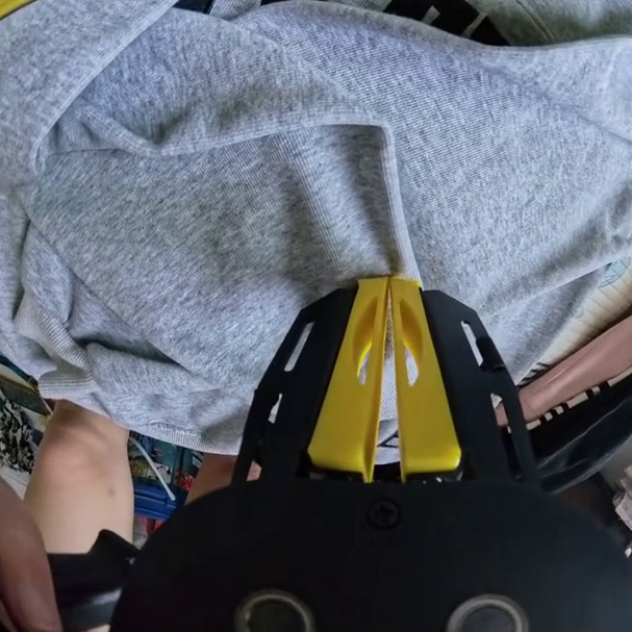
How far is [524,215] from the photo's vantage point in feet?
0.508

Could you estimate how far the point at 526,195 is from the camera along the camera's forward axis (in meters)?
0.147

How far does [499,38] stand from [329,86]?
0.111m

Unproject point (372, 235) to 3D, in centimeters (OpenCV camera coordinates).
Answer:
(3.1, -4.5, 15.9)

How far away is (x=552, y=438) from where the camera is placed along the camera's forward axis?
0.261 m

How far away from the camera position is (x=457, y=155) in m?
0.131

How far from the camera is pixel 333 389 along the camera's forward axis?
7.8 cm

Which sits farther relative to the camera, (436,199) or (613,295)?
(613,295)

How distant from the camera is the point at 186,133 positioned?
4.22 inches

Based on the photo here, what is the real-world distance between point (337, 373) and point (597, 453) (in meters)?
0.419

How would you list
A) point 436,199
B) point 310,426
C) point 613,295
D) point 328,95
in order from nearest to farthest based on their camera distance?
point 310,426 < point 328,95 < point 436,199 < point 613,295

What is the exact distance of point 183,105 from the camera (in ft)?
0.364

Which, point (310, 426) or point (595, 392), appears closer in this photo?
point (310, 426)

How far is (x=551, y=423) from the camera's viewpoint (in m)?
0.270

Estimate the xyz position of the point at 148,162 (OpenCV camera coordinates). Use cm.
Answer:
(-9.5, -7.7, 13.4)

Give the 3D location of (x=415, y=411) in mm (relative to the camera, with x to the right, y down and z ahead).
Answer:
(24, 24, 68)

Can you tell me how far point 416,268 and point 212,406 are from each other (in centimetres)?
20.3

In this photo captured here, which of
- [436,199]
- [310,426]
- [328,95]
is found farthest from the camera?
[436,199]

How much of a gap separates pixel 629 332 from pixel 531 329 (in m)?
0.167

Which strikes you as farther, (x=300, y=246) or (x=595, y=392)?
(x=595, y=392)

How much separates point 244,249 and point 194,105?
0.257ft

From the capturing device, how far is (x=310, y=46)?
0.346 feet

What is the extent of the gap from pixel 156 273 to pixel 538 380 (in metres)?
0.384
